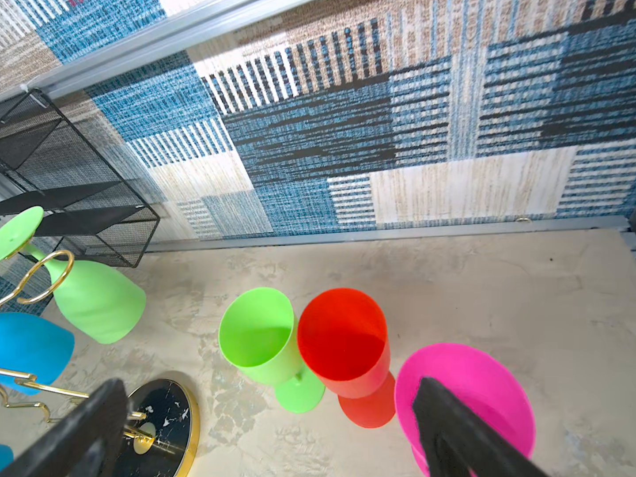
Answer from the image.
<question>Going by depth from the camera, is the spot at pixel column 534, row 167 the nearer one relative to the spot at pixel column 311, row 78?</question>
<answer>no</answer>
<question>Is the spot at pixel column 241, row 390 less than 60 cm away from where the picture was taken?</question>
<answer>yes</answer>
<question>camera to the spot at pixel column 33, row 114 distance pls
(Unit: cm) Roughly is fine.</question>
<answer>42 cm</answer>
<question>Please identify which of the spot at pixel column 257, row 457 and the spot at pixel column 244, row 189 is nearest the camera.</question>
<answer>the spot at pixel column 257, row 457</answer>
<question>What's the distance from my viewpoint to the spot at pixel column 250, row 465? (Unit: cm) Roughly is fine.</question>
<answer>38 cm</answer>
